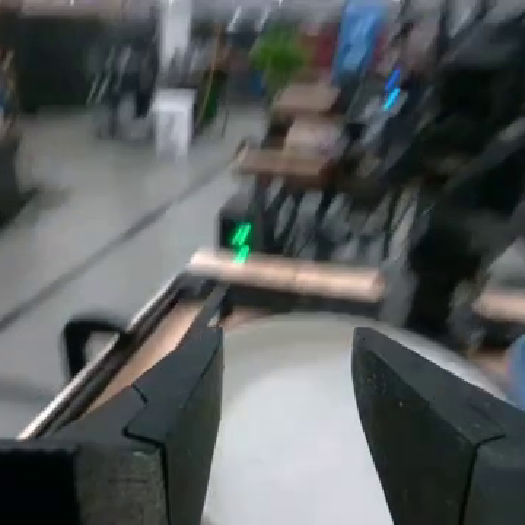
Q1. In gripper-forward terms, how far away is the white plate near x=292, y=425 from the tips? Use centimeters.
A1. 13.2cm.

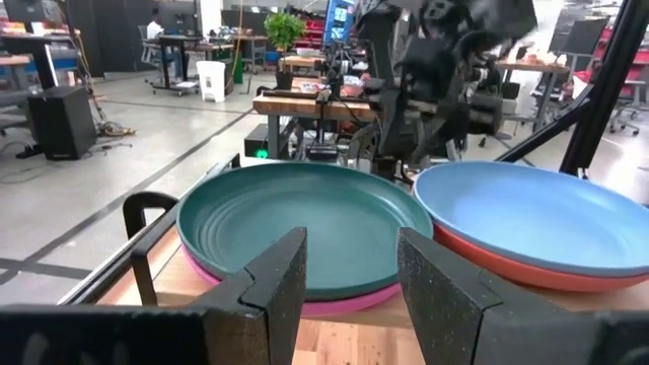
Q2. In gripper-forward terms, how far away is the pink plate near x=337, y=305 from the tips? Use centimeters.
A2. 5.6cm.

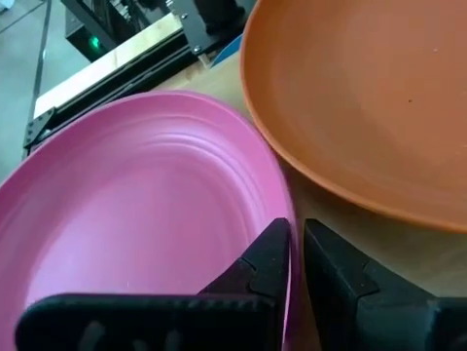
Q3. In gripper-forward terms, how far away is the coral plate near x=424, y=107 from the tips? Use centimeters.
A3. 3.7cm.

